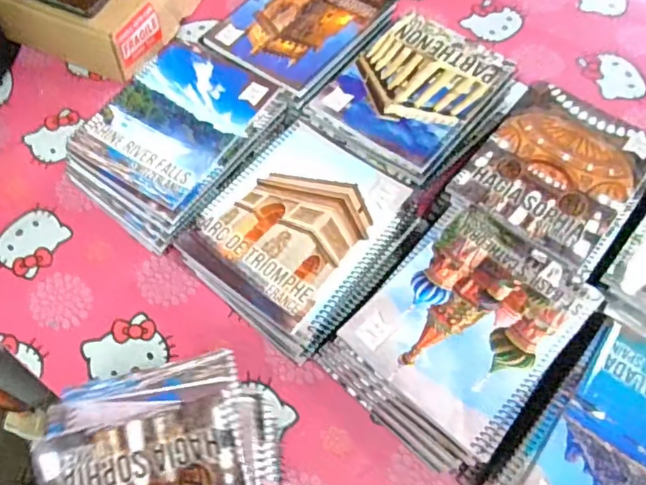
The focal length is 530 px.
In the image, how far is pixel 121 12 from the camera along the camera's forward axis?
25.49 inches

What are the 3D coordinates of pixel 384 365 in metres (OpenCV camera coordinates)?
(0.051, 0.108, 0.463)

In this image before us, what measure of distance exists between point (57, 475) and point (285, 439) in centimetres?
20.2

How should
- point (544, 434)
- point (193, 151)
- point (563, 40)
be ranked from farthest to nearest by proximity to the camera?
point (563, 40) > point (193, 151) > point (544, 434)

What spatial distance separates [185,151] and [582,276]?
0.41 metres

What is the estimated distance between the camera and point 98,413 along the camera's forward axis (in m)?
0.39

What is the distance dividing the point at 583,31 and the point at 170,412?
29.58 inches

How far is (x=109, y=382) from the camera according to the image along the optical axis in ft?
1.45

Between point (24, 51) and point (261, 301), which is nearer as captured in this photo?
point (261, 301)

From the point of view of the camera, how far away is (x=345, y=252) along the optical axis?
512mm

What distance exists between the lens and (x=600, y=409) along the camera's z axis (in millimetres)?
462

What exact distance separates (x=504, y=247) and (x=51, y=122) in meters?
0.55

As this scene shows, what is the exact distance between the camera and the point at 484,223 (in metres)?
0.55

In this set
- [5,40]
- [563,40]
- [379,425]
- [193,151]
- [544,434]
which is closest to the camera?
[544,434]

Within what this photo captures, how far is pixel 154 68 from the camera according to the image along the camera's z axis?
0.61m

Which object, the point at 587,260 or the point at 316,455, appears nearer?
the point at 316,455

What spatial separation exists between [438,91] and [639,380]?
351 mm

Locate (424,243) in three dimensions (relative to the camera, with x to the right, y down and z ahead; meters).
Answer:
(0.096, 0.003, 0.538)

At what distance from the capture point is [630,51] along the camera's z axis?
2.589ft

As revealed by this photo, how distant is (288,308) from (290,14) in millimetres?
399

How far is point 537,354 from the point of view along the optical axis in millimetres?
484

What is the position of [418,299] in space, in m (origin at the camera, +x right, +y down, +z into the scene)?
(0.085, 0.054, 0.500)

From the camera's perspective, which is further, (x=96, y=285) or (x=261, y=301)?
(x=96, y=285)
